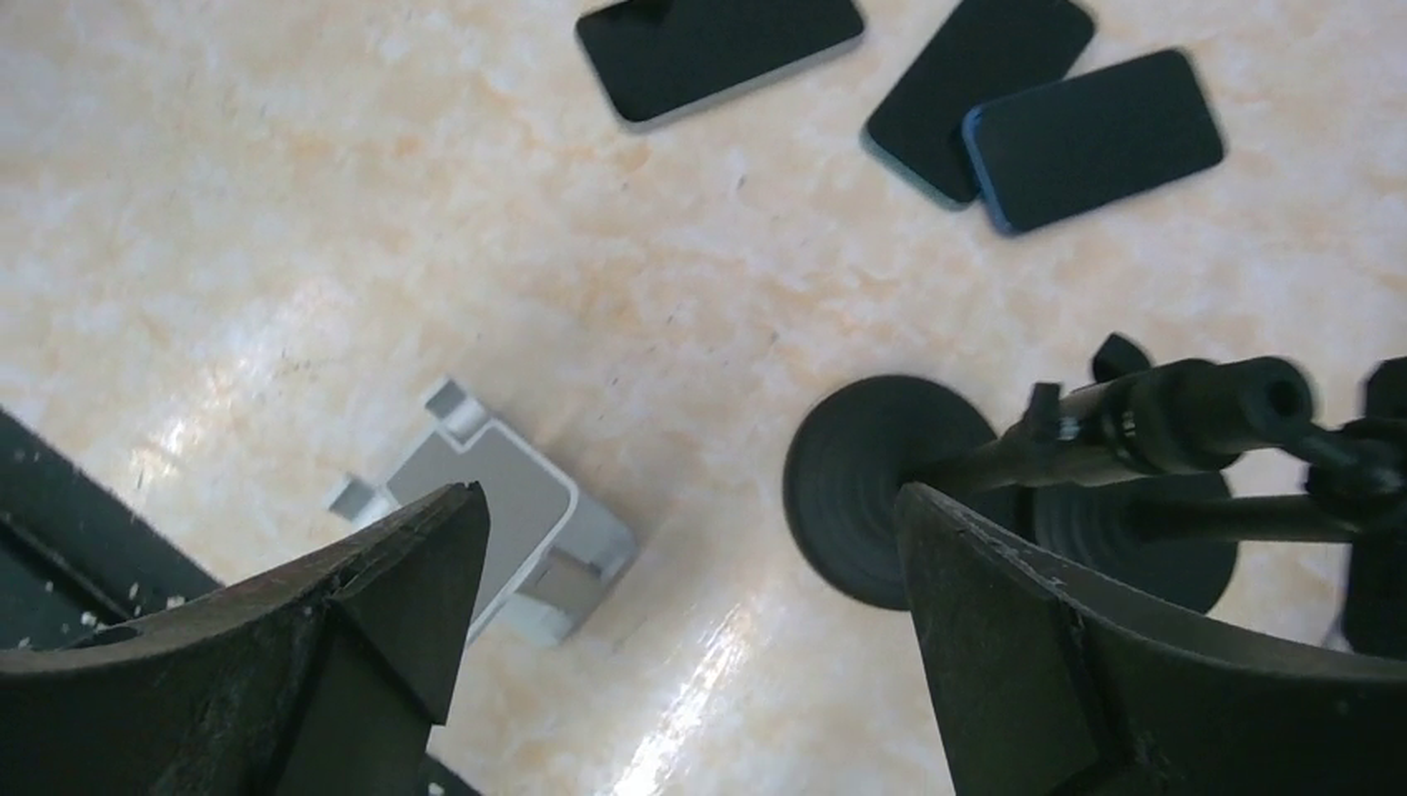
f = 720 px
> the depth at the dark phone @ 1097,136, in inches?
14.9
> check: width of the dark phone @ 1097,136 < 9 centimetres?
yep
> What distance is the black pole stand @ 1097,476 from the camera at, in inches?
7.6
